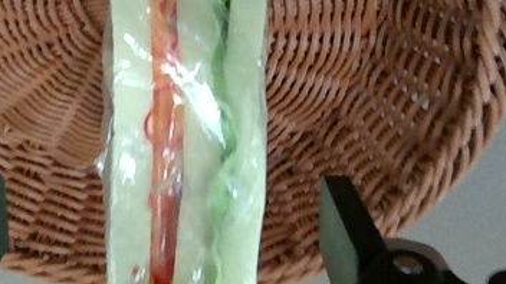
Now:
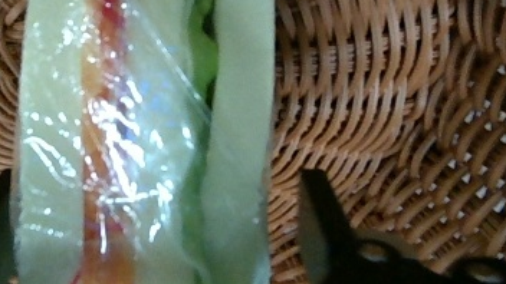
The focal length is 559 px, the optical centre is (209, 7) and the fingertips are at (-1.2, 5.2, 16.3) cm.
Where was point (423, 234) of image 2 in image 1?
[377, 136]
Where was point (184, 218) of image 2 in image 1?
[214, 78]
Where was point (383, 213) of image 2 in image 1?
[350, 127]
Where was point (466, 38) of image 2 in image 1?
out of view
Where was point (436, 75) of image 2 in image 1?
[381, 17]
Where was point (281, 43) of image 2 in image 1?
out of view
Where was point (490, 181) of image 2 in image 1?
[419, 86]
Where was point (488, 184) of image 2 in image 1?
[417, 89]
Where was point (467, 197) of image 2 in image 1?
[405, 101]
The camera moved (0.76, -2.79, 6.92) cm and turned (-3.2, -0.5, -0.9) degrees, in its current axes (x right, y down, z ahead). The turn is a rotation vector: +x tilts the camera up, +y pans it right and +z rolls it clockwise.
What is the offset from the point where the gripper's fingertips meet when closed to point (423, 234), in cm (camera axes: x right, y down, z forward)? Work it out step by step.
In image 1: (377, 136)
Lens distortion: small
Corrected for the turn = (377, 136) rotated by (3.2, 0.5, 0.9) degrees = (379, 106)
Shift in y = 106 − 234 = -128 px
Pixels from centre = 106 − 7 = 99 px
Depth = (focal length × move down − pixels from centre × move ahead) ÷ shift = (559 × (-2.79) − 99 × 6.92) ÷ (-128) = (-1559.61 − 685.08) ÷ (-128) = -2244.69 ÷ (-128) = 17.5 cm
Right of the camera = (x − centre x) × depth ÷ focal length = (423 − 209) × 17.5 ÷ 559 = 6.7 cm
Down from the camera = (y − centre y) × depth ÷ focal length = (234 − 7) × 17.5 ÷ 559 = 7.1 cm
From the fingertips = (right, down, depth) − fingertips = (6.7, 7.1, 17.5) − (-1.2, 5.2, 16.3) = (7.9, 1.9, 1.2) cm
Between the fingers? no
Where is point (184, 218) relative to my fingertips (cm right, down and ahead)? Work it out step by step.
In image 1: (214, 78)
Lens distortion: small
Corrected for the turn = (214, 78) rotated by (3.2, 0.5, 0.9) degrees = (218, 47)
Shift in y = 47 − 218 = -171 px
Pixels from centre = 47 − 7 = 40 px
Depth = (focal length × move down − pixels from centre × move ahead) ÷ shift = (559 × (-2.79) − 40 × 6.92) ÷ (-171) = (-1559.61 − 276.8) ÷ (-171) = -1836.41 ÷ (-171) = 10.7 cm
Right of the camera = (x − centre x) × depth ÷ focal length = (184 − 209) × 10.7 ÷ 559 = -0.5 cm
Down from the camera = (y − centre y) × depth ÷ focal length = (218 − 7) × 10.7 ÷ 559 = 4.0 cm
From the fingertips = (right, down, depth) − fingertips = (-0.5, 4.0, 10.7) − (-1.2, 5.2, 16.3) = (0.7, -1.2, -5.6) cm
Between the fingers? no
